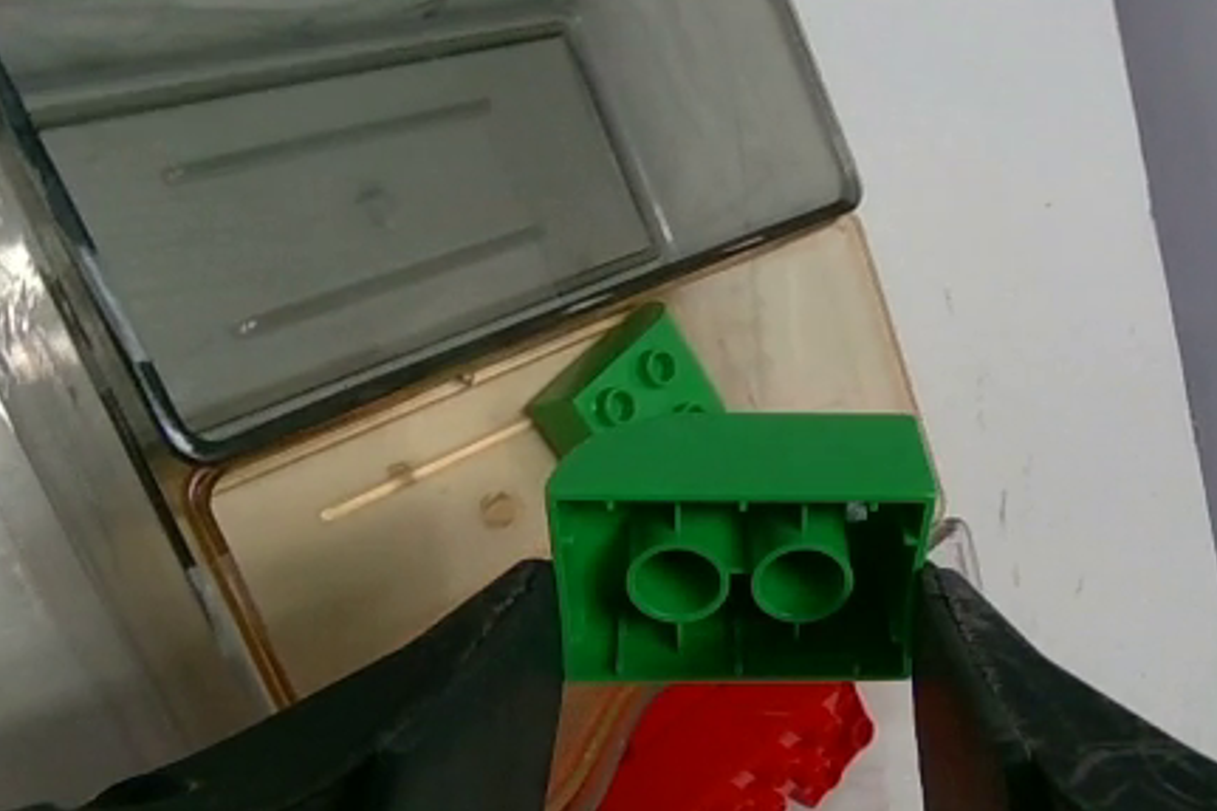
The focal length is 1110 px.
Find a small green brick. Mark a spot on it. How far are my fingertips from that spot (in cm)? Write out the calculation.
Where the fingertips would meet: at (737, 591), depth ≈ 14.9 cm
Small green brick: at (639, 377), depth ≈ 26.6 cm
Forward = object depth - fingertip depth = 26.6 - 14.9 = 11.7 cm
Right of the fingertips ≈ -2.8 cm
Down from the fingertips ≈ -3.8 cm
Distance = √(forward² + right² + down²) = √(11.7² + (-2.8)² + (-3.8)²) = 12.6 cm
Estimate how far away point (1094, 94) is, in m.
0.478
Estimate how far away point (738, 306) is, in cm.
29.4
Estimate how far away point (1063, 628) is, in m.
0.433
